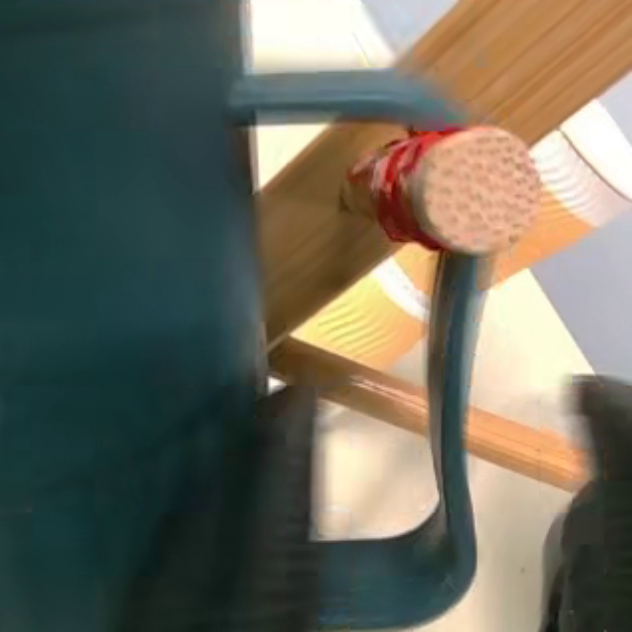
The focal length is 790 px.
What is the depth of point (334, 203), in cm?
13.1
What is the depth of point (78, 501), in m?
0.08
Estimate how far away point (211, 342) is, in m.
0.08
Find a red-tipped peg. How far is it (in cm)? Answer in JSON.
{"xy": [464, 191], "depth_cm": 7.8}
